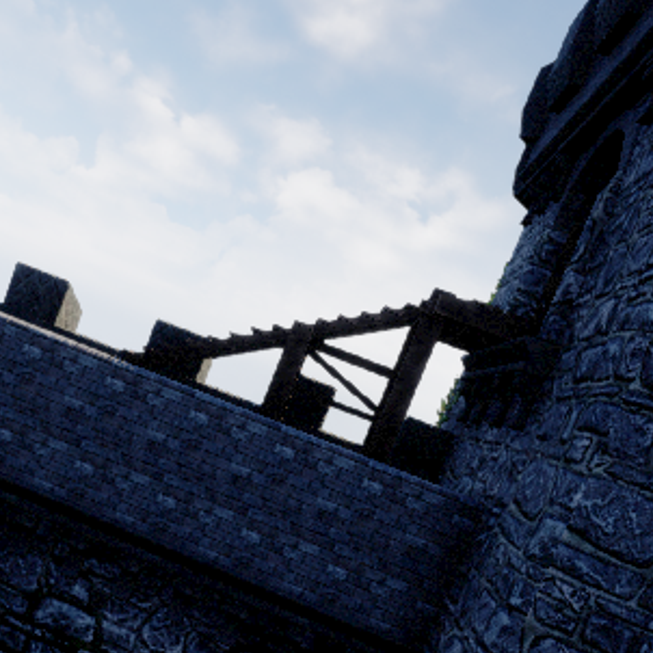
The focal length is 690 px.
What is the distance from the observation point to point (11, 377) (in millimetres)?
11082

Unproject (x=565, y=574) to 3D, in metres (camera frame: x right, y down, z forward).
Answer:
(2.68, 2.86, 7.92)

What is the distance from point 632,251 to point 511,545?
4104 mm

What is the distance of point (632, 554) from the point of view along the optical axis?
7918 mm

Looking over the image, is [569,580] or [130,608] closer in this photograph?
[569,580]

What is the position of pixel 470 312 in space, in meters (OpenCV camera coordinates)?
(2.24, -0.11, 11.76)

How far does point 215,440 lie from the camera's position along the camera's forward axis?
11.0 meters

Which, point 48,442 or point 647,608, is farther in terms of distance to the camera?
point 48,442

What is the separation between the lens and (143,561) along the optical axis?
1084 cm

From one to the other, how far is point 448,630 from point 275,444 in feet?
12.6

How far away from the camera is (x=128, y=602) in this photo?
1116 centimetres

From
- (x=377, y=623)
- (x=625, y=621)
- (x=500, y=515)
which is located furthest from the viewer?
(x=377, y=623)

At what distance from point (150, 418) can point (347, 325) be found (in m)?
3.75

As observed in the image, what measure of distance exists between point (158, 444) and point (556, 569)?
623 centimetres

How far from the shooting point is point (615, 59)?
1374 cm

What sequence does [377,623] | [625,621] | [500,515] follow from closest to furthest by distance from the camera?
1. [625,621]
2. [500,515]
3. [377,623]

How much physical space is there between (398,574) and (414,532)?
0.71 m

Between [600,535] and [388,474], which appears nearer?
[600,535]

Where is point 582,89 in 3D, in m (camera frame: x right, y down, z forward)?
(4.90, -4.44, 15.53)

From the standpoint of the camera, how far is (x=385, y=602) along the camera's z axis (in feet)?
35.4

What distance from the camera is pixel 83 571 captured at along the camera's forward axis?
11.2m

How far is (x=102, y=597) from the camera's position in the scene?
11.2 m

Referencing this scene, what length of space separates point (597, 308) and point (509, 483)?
2.69 metres
